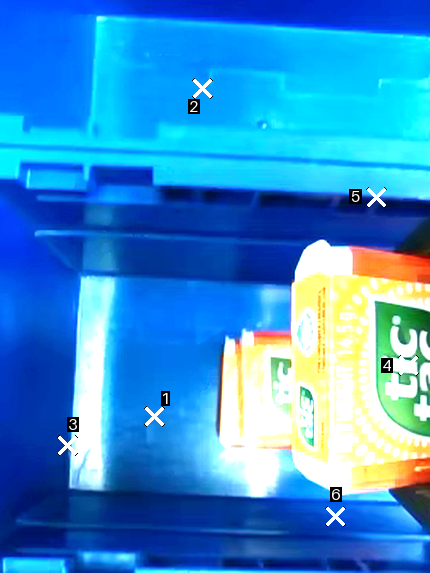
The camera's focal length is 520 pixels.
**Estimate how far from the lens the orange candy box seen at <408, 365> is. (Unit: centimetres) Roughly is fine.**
Depth: 8 cm.

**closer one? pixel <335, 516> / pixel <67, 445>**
Pretty sure it's pixel <335, 516>.

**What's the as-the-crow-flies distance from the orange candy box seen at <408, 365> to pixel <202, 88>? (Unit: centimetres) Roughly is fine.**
17 cm or so.

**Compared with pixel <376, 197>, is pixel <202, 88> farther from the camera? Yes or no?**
yes

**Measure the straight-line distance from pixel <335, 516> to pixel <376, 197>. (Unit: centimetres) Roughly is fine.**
Looks like 9 cm.

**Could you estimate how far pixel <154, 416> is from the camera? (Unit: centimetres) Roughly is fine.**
18 cm from the camera.

